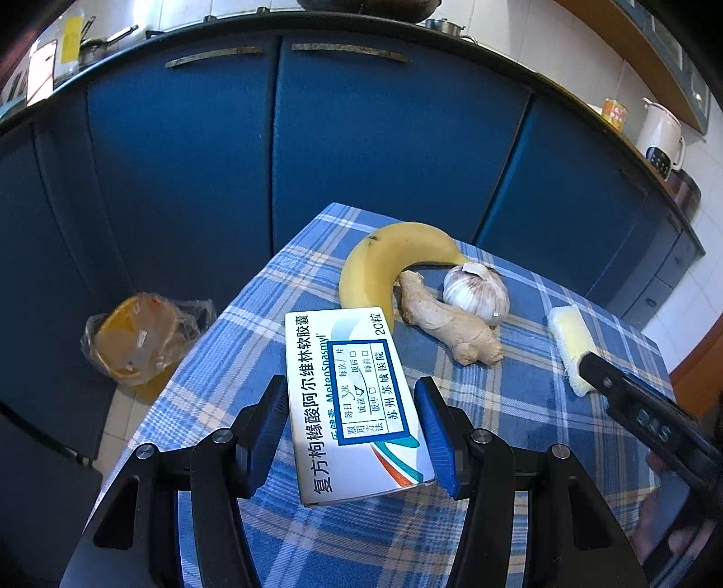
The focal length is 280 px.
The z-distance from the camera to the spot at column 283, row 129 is 13 inches.
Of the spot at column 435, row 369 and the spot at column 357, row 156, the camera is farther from the spot at column 357, row 156.
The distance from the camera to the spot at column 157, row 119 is 11 inches.
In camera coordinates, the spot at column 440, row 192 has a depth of 17 inches.
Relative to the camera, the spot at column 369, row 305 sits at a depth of 6 inches.
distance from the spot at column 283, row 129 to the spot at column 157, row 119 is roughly 9 inches
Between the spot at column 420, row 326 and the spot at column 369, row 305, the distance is 2 inches.
